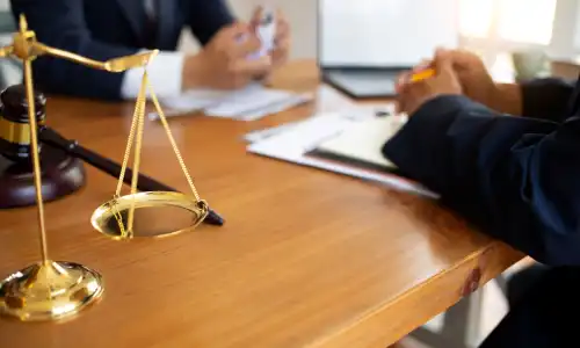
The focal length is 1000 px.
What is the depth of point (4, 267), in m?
0.94
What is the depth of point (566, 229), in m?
0.99
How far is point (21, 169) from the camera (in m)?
1.07
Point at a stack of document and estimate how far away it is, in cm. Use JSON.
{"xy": [338, 146], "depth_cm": 121.4}
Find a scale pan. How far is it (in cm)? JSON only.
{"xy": [150, 215], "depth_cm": 96.0}
